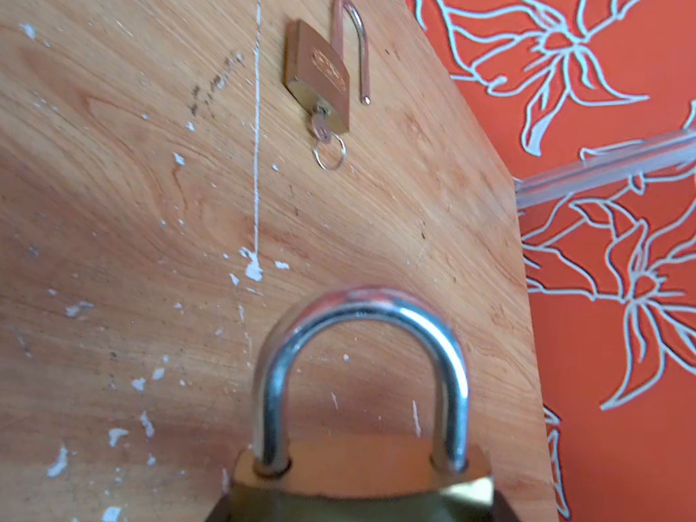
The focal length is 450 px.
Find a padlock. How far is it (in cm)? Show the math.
Position in the image: (356, 516)
Endpoints: (233, 481), (492, 481)
Size in the image = 492 - 233 = 259 px
Real size ≈ 4.6 cm
Distance = focal length · real size / size in the image = 450 · 4.6 / 259 = 8.0 cm
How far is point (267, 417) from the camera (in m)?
0.080
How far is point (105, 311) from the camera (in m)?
0.159
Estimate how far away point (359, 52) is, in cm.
37.5
